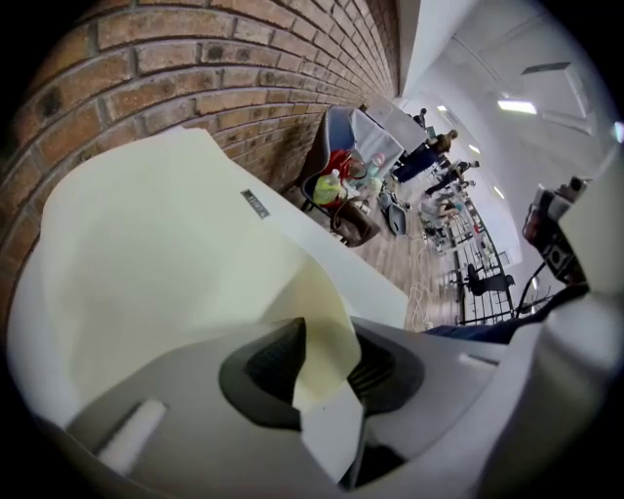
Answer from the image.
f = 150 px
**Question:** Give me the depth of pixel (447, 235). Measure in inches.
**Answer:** 98.6

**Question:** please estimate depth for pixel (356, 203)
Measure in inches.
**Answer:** 33.1

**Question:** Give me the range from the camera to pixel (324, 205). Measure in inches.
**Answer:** 29.1

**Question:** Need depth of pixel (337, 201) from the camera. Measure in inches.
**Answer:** 28.6

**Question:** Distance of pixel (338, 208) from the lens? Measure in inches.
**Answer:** 28.0

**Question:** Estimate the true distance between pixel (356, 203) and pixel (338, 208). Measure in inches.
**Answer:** 7.8

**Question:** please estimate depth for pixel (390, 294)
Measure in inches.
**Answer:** 9.4

